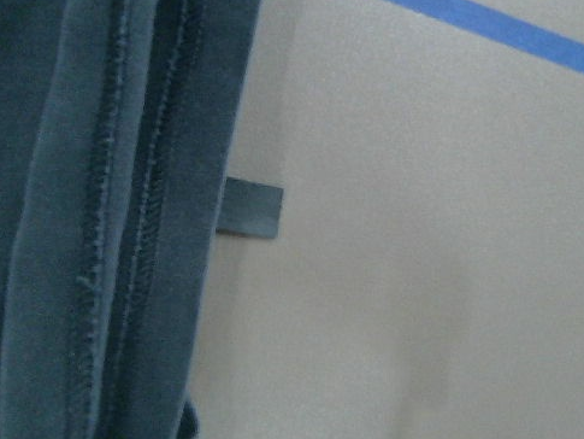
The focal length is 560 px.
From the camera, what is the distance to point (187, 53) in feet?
0.53

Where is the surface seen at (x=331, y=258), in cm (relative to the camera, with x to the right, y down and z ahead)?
(1.3, 1.3, 17.9)

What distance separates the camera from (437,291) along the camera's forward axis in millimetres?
185

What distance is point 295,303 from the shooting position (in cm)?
17.8

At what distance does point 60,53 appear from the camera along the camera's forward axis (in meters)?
0.16

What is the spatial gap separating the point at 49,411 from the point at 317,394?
0.256 ft

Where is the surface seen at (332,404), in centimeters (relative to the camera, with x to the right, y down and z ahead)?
(1.3, 6.0, 18.1)

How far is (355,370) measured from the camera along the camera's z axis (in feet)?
0.60

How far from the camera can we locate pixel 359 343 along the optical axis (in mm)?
182

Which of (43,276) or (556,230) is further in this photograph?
(556,230)

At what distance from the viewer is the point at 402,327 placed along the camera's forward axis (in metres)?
0.18

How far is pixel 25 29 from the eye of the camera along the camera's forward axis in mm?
156

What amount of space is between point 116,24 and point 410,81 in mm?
91

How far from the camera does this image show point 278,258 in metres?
0.18

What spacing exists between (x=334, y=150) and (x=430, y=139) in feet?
0.11

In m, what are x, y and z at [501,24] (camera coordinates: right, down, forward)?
(0.071, -0.066, 0.185)

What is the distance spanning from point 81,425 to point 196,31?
114 millimetres

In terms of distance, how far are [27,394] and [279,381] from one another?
0.07m

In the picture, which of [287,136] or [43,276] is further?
[287,136]

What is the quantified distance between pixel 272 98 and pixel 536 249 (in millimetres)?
105

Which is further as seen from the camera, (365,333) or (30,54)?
(365,333)
